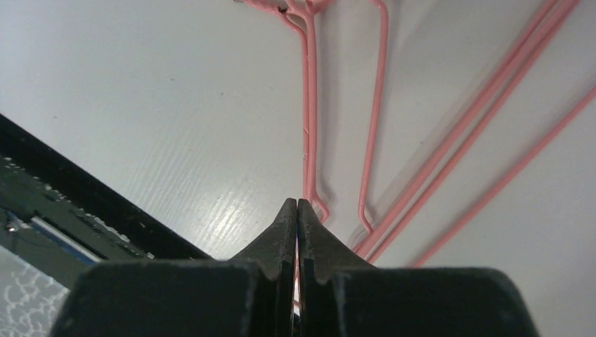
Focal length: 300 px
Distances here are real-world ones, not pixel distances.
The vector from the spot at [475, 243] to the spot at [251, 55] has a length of 19.6cm.
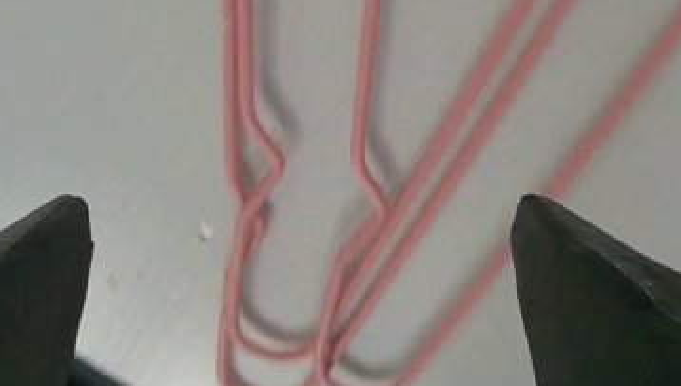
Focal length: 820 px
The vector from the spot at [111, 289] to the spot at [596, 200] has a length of 16.6cm.
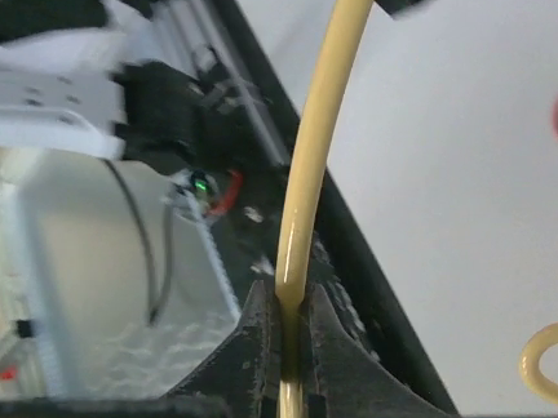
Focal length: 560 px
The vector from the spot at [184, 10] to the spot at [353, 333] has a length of 44.0cm.
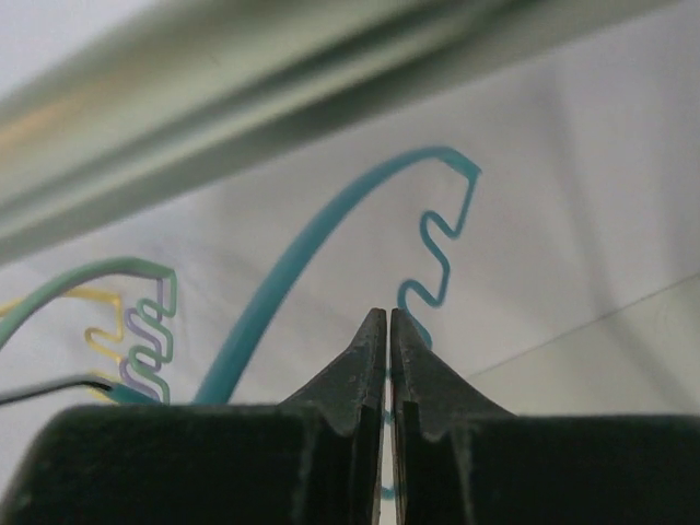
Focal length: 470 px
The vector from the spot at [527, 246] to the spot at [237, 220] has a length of 28.6cm.
